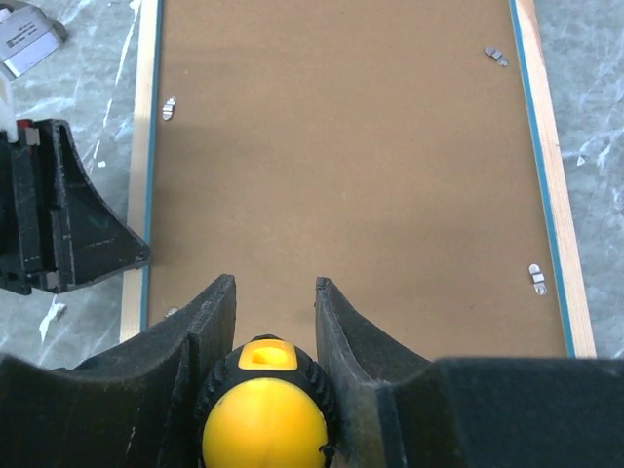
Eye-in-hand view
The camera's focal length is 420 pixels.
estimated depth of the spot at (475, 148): 34 centimetres
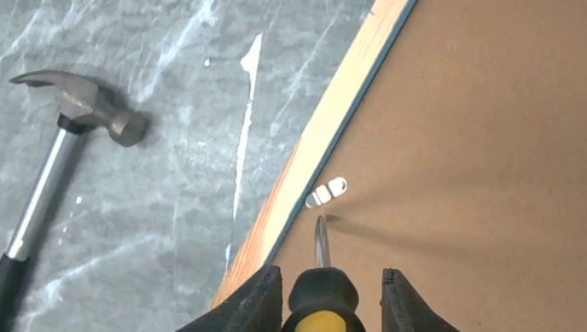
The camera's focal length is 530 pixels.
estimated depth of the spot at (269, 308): 11 centimetres
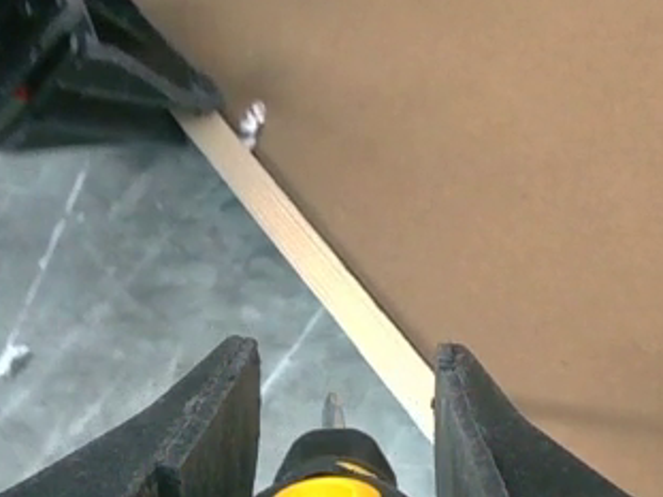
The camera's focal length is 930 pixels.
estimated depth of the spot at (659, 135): 33 centimetres
